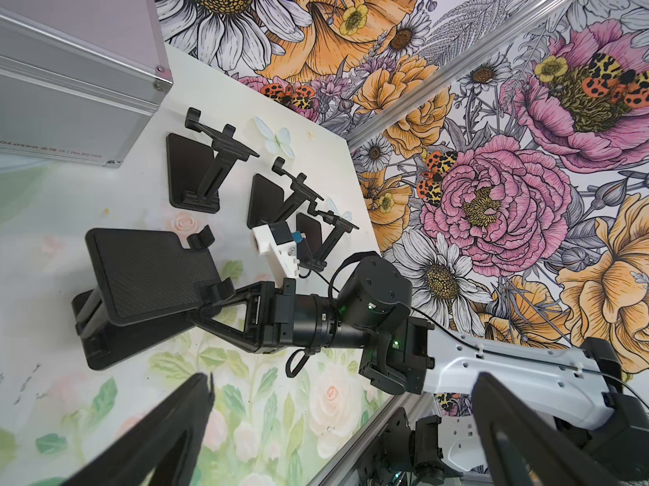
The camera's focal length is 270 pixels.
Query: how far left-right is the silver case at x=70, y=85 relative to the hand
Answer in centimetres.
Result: That's 23.2 cm left.
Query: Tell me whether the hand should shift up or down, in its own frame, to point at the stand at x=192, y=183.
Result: In the tool frame, pointing straight at the stand at x=192, y=183 requires the gripper to move down.
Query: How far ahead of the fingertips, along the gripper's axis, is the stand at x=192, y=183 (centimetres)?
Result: 34.1 cm more.
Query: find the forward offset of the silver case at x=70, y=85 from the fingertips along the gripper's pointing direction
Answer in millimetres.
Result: About 198 mm.
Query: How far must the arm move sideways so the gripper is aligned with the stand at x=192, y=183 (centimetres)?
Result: 23.1 cm left to line up with the stand at x=192, y=183.
